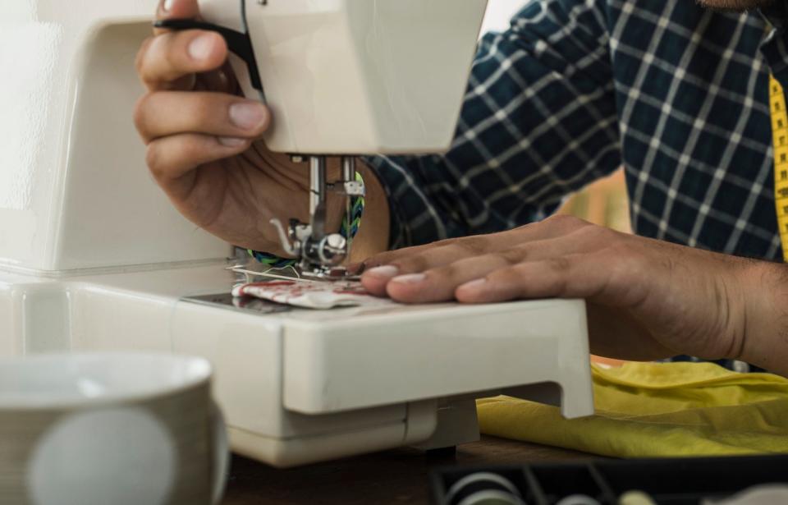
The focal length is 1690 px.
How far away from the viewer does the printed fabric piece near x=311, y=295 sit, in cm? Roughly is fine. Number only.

97

